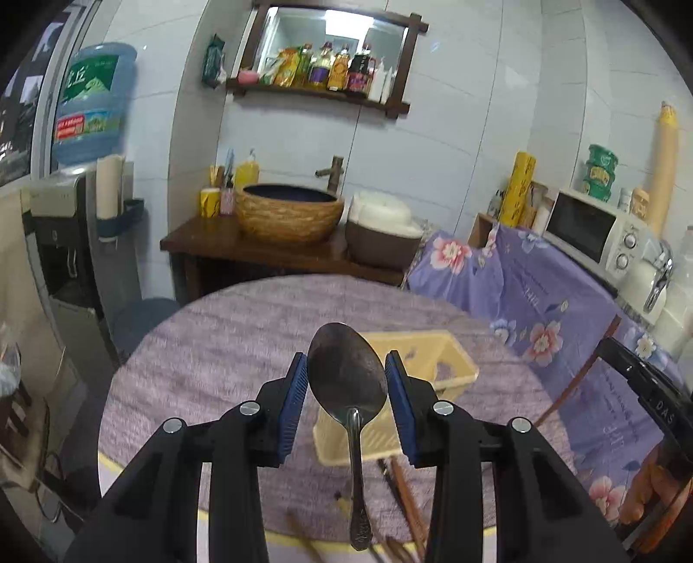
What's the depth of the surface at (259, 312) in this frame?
49.0 cm.
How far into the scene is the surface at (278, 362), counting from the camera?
39.5 cm.
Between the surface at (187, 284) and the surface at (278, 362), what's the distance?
60.4 cm.
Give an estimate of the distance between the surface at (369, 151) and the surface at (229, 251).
72.5 cm.
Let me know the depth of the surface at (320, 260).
76.4 cm.
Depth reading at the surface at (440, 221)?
122.4 cm.
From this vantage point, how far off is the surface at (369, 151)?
103.5 cm.
